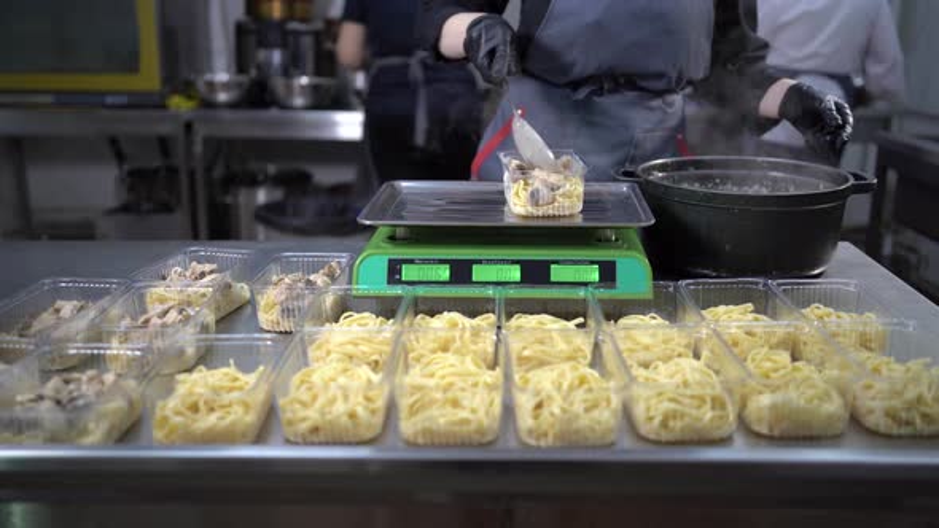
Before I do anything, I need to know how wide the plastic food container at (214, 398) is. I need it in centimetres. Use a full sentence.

The plastic food container at (214, 398) is roughly 10.9 cm across.

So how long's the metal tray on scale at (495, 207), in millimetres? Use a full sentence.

Tip to tip, the metal tray on scale at (495, 207) measures about 336 mm.

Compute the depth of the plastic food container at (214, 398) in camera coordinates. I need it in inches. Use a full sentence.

The range from the camera to the plastic food container at (214, 398) is 47.7 in.

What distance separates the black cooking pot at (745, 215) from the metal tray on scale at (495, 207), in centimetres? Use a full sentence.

The actual distance between the black cooking pot at (745, 215) and the metal tray on scale at (495, 207) is close to 29.1 cm.

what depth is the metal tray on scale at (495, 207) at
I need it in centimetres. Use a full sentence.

The range from the camera to the metal tray on scale at (495, 207) is 155.5 cm.

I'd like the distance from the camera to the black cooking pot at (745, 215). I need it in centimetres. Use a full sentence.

The depth of the black cooking pot at (745, 215) is 147.3 cm.

